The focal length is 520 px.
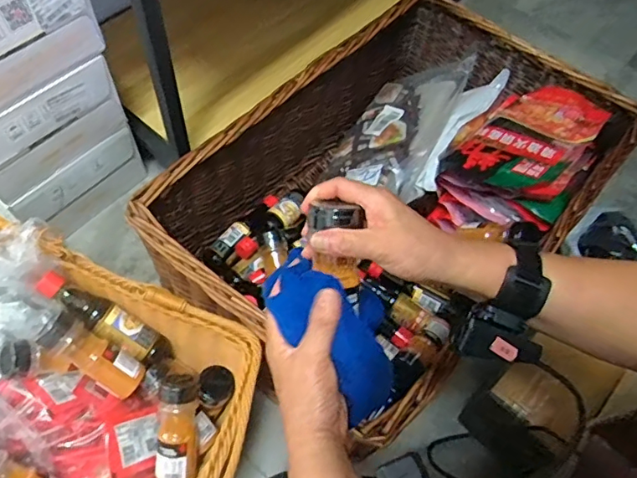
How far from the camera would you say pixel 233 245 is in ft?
2.88

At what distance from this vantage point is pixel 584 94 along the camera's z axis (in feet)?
2.86

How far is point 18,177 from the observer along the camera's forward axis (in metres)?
0.78

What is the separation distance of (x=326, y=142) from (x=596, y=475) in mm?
688

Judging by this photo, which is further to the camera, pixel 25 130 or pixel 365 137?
pixel 365 137

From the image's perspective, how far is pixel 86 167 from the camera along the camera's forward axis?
2.909 ft

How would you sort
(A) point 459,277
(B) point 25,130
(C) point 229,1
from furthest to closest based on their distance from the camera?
1. (C) point 229,1
2. (B) point 25,130
3. (A) point 459,277

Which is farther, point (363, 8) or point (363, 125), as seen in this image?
point (363, 8)

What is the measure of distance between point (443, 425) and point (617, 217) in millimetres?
451

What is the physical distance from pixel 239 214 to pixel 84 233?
0.28 meters

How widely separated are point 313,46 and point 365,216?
1.01 m

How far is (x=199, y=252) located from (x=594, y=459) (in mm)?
619

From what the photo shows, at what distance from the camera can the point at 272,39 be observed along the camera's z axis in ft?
4.22

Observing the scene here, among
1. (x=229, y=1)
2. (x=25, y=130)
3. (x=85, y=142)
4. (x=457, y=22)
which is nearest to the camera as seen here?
(x=25, y=130)

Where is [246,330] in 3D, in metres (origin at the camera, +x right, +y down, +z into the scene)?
(-0.086, 0.108, 0.627)

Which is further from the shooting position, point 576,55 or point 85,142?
point 576,55

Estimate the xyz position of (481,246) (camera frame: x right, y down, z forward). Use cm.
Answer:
(12.9, 0.6, 41.9)

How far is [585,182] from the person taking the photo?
2.486 ft

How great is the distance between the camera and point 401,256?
1.344ft

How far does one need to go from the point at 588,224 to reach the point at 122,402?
2.524ft

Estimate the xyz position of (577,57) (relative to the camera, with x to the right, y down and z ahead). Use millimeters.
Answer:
(643, -453, 1308)

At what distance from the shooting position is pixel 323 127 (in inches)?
39.54

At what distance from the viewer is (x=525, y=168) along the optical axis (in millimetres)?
773
